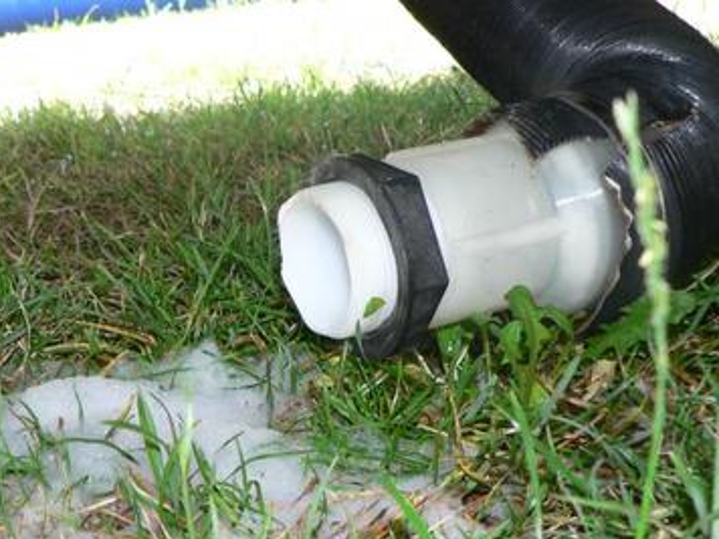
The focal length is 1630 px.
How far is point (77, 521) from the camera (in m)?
0.678
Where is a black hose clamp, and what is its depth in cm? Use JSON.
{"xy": [404, 245], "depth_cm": 69.0}
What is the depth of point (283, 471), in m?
0.699
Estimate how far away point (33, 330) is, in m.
0.824
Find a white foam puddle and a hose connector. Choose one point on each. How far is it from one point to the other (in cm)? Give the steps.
White foam puddle: pixel (89, 467), depth ≈ 71.6 cm
Hose connector: pixel (453, 237), depth ≈ 70.2 cm
Difference across the image ≈ 18.6 cm
Depth difference = 71.6 - 70.2 = 1.4 cm
Distance = √(difference across the image² + depth difference²) = √(18.6² + 1.4²) = 18.7 cm
